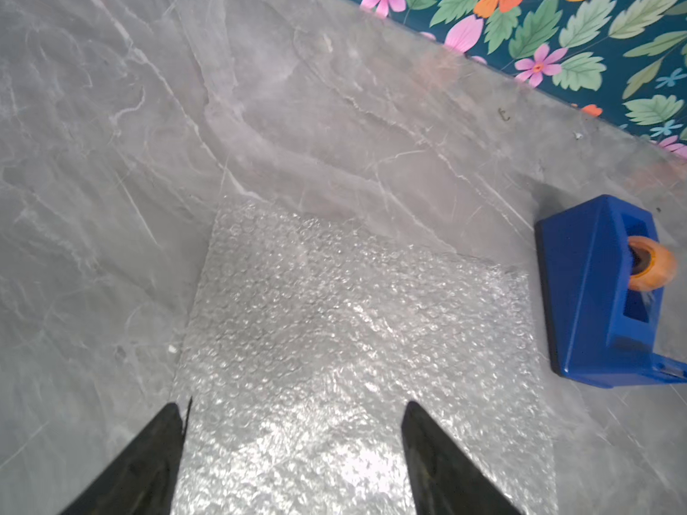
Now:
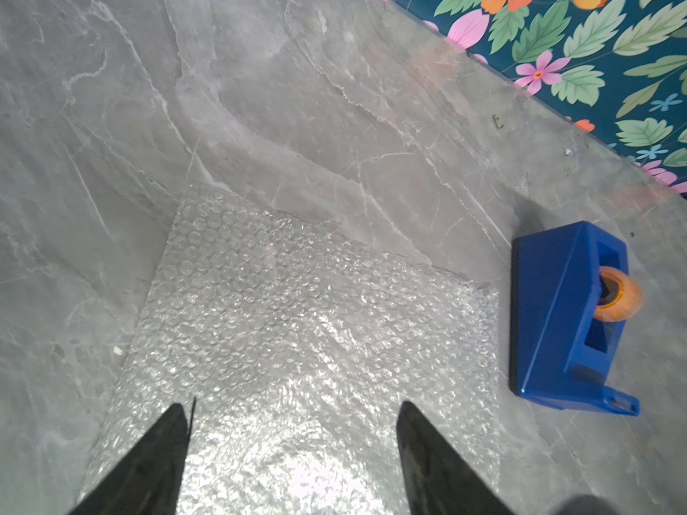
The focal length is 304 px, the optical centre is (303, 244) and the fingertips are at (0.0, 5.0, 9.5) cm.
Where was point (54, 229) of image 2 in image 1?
[110, 244]
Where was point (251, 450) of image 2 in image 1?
[302, 438]
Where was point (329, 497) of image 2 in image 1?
[382, 483]
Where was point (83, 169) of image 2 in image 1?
[131, 190]
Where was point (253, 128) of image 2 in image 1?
[275, 141]
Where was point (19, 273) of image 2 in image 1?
[83, 284]
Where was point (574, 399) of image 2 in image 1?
[621, 371]
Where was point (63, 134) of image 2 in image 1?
[113, 161]
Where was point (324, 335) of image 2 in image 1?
[360, 324]
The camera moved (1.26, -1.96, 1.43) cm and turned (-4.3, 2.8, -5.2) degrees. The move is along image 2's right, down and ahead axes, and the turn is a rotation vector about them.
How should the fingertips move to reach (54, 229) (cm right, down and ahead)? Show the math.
Match in image 1: (110, 244)
Lens distortion: small
With the camera's turn undone = (110, 244) rotated by (4.3, -2.8, 5.2) degrees = (89, 202)
Parallax in x = 89 - 54 = 35 px
Pixels from centre = 89 - 303 = -214 px
Depth = (focal length · move right - pixels from centre · move ahead) / parallax = (304 · 1.26 - (-214) · 1.43) / 35 = (383.04 - (-306.02)) / 35 = 689.06 / 35 = 19.7 cm
Right of the camera = (x - centre x) · depth / focal length = (54 - 303) · 19.7 / 304 = -16.1 cm
Down from the camera = (y - centre y) · depth / focal length = (229 - 244) · 19.7 / 304 = -1.0 cm
From the fingertips = (right, down, depth) - fingertips = (-16.1, -1.0, 19.7) - (0.0, 5.0, 9.5) = (-16.1, -6.0, 10.2) cm
If I closed now, would that point be between the fingertips? no
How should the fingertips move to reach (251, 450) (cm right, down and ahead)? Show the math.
Match in image 1: (302, 438)
Lens distortion: small
With the camera's turn undone = (302, 438) rotated by (4.3, -2.8, 5.2) degrees = (272, 406)
Parallax in y = 406 - 450 = -44 px
Pixels from centre = 406 - 244 = 162 px
Depth = (focal length · move down - pixels from centre · move ahead) / parallax = (304 · (-1.96) - 162 · 1.43) / (-44) = (-595.84 - 231.66) / (-44) = -827.5 / (-44) = 18.8 cm
Right of the camera ≈ -3.2 cm
Down from the camera ≈ 11.9 cm
From the fingertips = (right, down, depth) - fingertips = (-3.2, 11.9, 18.8) - (0.0, 5.0, 9.5) = (-3.2, 6.9, 9.3) cm
If I closed now, would that point be between the fingertips? no
